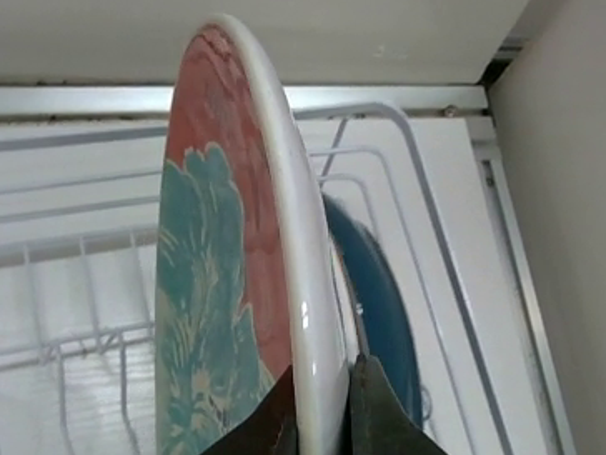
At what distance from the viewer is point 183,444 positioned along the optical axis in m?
0.26

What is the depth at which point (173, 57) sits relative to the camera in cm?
48.9

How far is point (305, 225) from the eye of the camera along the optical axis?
4.61 inches

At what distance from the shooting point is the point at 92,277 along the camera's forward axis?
42.3 cm

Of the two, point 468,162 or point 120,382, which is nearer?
point 120,382

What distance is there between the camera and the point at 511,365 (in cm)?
46.7

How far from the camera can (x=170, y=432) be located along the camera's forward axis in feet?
0.90

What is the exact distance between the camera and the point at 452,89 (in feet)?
1.81

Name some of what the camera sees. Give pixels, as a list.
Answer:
- teal plate (387, 324)

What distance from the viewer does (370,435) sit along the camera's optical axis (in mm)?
94

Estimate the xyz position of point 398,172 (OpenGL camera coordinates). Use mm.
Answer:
(74, 41, -504)

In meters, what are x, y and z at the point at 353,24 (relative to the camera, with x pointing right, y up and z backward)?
(0.038, 0.146, -0.489)

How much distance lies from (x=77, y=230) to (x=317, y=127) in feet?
0.61

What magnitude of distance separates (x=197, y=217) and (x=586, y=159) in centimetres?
33.8

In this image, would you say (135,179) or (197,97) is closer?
(197,97)

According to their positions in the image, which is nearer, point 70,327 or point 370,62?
point 70,327

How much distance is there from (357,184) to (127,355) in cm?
20.2

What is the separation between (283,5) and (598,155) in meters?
0.24
